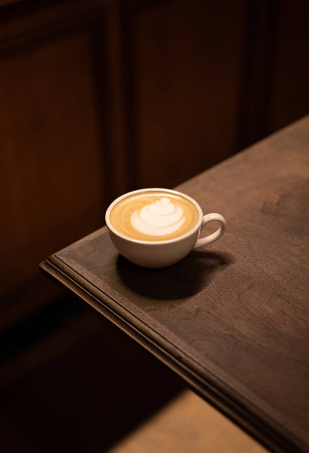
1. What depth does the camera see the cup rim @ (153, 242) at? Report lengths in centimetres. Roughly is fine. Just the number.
83
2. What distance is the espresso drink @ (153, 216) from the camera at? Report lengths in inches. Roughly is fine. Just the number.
34
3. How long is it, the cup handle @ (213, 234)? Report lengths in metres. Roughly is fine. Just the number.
0.04
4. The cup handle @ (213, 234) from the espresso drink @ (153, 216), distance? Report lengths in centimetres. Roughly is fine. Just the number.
7
